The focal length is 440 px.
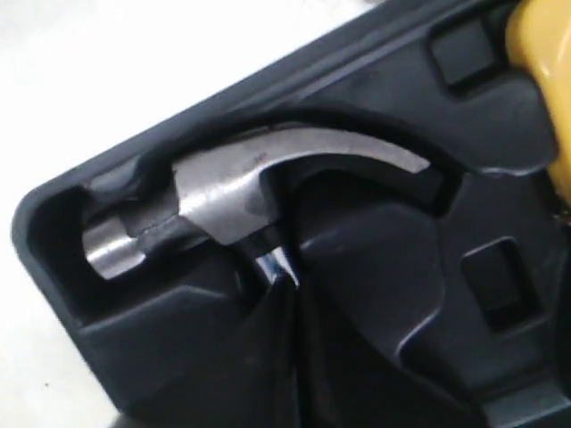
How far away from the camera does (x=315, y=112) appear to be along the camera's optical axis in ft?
0.385

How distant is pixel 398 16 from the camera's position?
0.361 ft

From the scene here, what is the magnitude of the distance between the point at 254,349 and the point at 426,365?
78 mm

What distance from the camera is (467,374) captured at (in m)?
0.135

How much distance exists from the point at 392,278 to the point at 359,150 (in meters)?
0.034

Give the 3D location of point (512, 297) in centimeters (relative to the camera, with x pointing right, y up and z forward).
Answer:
(6.8, -3.0, 13.1)

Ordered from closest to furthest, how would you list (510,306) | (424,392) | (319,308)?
1. (424,392)
2. (319,308)
3. (510,306)

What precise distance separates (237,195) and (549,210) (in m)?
0.088

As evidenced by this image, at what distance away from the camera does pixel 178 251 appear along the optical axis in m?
0.123

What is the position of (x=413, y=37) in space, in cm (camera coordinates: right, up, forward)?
(3.3, 4.0, 11.2)

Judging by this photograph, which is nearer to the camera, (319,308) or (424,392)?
(424,392)

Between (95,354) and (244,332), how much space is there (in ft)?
0.193

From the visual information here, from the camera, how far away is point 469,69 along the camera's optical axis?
115 mm

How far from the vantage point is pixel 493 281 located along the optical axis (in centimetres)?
13.1

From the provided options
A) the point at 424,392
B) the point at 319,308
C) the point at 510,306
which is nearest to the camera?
the point at 424,392

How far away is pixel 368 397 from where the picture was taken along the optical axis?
62 mm

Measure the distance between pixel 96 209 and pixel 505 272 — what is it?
0.394 feet

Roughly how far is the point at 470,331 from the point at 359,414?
9.0 cm

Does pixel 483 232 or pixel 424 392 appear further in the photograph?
pixel 483 232

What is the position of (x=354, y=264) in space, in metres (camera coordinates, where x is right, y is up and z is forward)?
(0.018, -0.017, 0.114)

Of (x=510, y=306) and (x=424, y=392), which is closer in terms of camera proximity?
(x=424, y=392)

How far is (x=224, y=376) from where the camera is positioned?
6.8 centimetres

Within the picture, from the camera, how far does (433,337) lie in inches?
5.24
